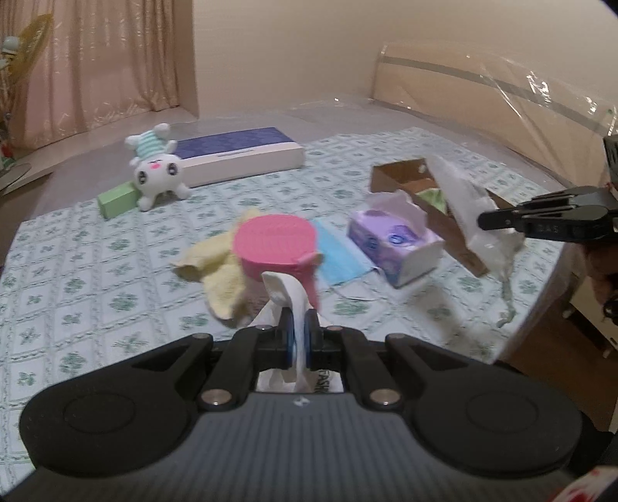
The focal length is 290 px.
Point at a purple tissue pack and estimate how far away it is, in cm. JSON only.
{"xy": [391, 232], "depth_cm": 42.6}
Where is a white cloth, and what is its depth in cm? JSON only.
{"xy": [284, 288], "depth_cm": 13.3}
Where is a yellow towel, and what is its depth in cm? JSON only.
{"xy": [209, 262], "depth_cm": 43.8}
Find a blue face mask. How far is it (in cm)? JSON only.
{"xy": [344, 262], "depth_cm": 47.4}
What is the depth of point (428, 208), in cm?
51.2
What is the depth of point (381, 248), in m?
0.429
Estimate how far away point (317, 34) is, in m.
1.413
